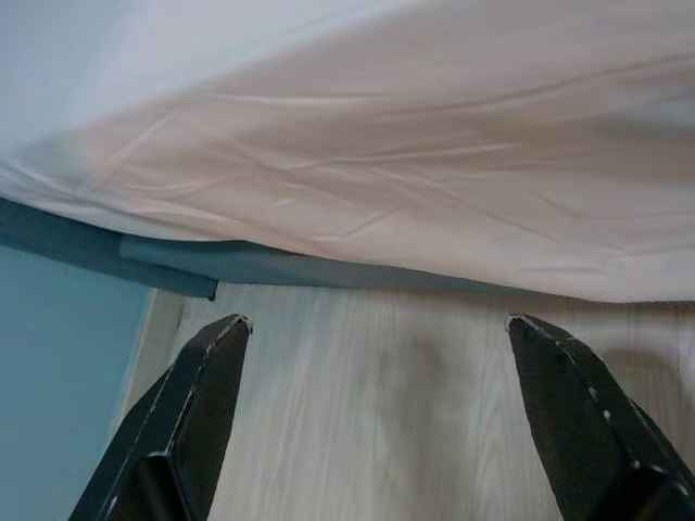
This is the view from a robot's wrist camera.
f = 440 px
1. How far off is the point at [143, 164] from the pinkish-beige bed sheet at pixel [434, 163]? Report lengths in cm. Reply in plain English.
The pinkish-beige bed sheet at pixel [434, 163] and the point at [143, 164] are 20.1 cm apart.
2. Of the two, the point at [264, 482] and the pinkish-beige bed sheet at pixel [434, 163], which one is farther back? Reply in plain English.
Of the point at [264, 482] and the pinkish-beige bed sheet at pixel [434, 163], the one with the larger depth is the point at [264, 482].
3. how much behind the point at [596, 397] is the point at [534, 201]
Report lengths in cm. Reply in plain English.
Depth-wise, the point at [534, 201] exceeds the point at [596, 397] by 16.6 cm.
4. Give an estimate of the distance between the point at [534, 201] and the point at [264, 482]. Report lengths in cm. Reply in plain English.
The point at [264, 482] lies at a distance from the point at [534, 201] of about 56.7 cm.
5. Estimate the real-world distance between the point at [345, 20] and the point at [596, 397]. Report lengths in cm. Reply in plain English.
The point at [345, 20] and the point at [596, 397] sit about 15.9 cm from each other.
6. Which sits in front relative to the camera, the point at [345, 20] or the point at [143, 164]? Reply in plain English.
In this photo, of the point at [345, 20] and the point at [143, 164], the one closer to the camera is the point at [345, 20].
